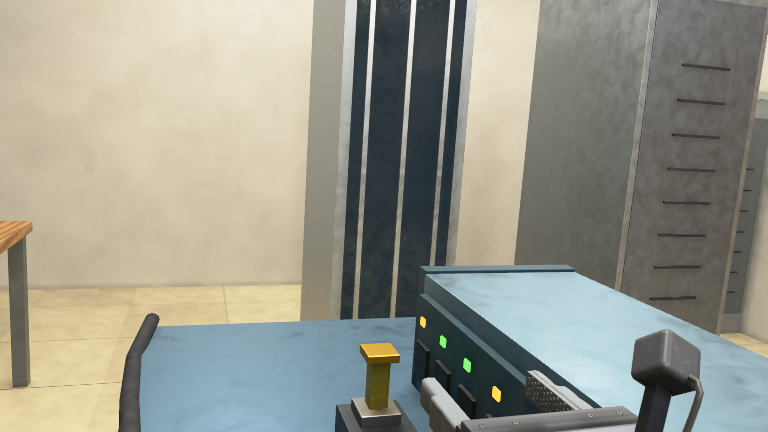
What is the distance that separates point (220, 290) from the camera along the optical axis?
4.446 m

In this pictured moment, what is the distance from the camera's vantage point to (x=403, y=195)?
9.063 feet

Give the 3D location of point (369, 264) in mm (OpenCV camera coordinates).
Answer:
(-66, 222, 2773)

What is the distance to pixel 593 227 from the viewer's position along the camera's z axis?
2.691m

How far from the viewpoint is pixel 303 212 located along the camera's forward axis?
463.5 centimetres

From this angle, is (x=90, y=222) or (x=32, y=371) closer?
(x=32, y=371)

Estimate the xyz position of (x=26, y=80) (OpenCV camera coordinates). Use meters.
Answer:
(-2.335, -0.885, 3.962)

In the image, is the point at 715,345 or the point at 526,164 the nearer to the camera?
the point at 715,345

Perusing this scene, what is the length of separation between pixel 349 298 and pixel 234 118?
213.8 centimetres

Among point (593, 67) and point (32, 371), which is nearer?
point (593, 67)

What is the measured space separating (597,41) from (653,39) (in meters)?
0.323

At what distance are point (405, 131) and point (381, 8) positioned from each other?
53.3 cm

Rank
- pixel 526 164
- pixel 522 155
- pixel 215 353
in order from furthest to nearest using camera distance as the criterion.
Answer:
pixel 522 155 > pixel 526 164 > pixel 215 353

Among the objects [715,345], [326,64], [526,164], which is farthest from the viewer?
[526,164]

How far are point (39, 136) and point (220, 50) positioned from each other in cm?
132.8

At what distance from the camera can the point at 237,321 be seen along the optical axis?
3.823 meters

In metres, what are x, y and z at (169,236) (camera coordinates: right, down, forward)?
(-1.551, 0.148, 4.386)

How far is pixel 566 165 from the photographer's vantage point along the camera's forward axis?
2897 mm

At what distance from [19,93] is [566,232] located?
3.535 meters

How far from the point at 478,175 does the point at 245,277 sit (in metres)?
2.035

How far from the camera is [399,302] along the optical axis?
2849mm

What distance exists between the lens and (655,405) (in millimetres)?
298

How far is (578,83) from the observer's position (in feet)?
9.232
